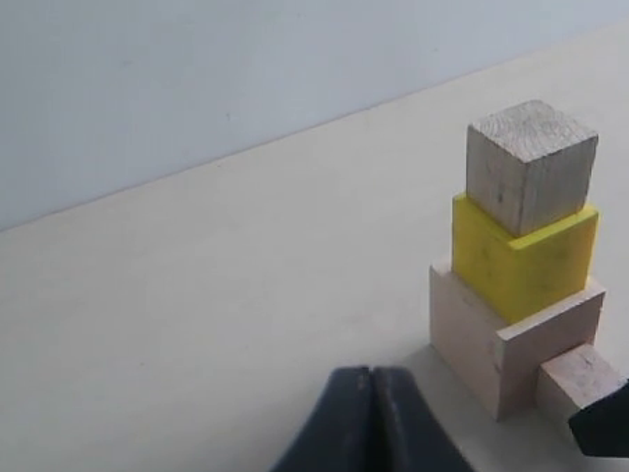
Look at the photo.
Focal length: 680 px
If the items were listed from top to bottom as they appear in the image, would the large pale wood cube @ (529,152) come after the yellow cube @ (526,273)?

no

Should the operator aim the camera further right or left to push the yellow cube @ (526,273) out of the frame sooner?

left

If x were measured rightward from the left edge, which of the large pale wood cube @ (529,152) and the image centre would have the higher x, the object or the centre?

the object

